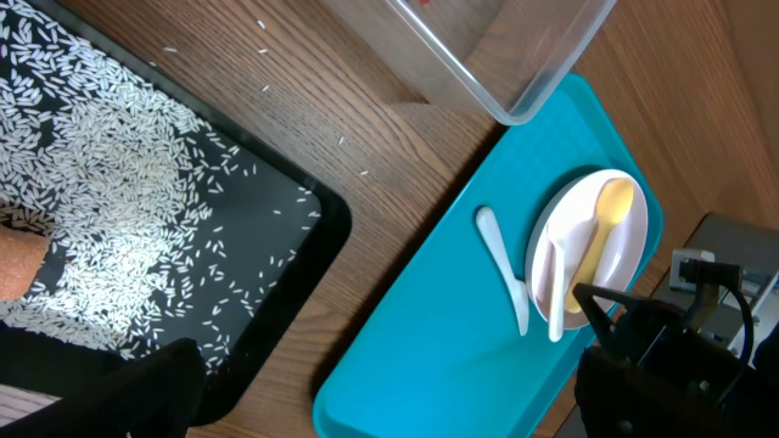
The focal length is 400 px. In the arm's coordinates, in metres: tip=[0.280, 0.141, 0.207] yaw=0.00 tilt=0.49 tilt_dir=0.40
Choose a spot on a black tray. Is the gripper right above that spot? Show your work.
Black tray: at (57, 366)
Going straight down, the gripper lands at: (255, 193)
Gap right in the picture ~ -0.125 m
Gap up in the picture ~ -0.094 m
Picture right, in the arm's axes = (cos(yaw), sin(yaw)) = (cos(0.00), sin(0.00)) = (1.000, 0.000)
Picture up, in the arm's axes = (-sin(yaw), cos(yaw)) = (0.000, 1.000)
Move = gap right * picture right + gap up * picture up = -0.125 * (1.000, 0.000) + (-0.094) * (0.000, 1.000) = (-0.125, -0.094) m
New position = tip + move = (0.280, 0.141) + (-0.125, -0.094) = (0.155, 0.047) m
Length of the move = sqrt((-0.125)**2 + (-0.094)**2) = 0.156 m
Lined up (within 0.02 m)? 0.156 >= 0.02, so no
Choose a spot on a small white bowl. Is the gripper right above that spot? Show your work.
Small white bowl: at (569, 211)
Going straight down, the gripper lands at: (255, 193)
Gap right in the picture ~ 0.316 m
Gap up in the picture ~ -0.043 m
Picture right, in the arm's axes = (cos(yaw), sin(yaw)) = (cos(0.00), sin(0.00)) = (1.000, 0.000)
Picture up, in the arm's axes = (-sin(yaw), cos(yaw)) = (0.000, 1.000)
Move = gap right * picture right + gap up * picture up = 0.316 * (1.000, 0.000) + (-0.043) * (0.000, 1.000) = (0.316, -0.043) m
New position = tip + move = (0.280, 0.141) + (0.316, -0.043) = (0.596, 0.098) m
Length of the move = sqrt(0.316**2 + (-0.043)**2) = 0.319 m
Lined up (within 0.02 m)? 0.319 >= 0.02, so no
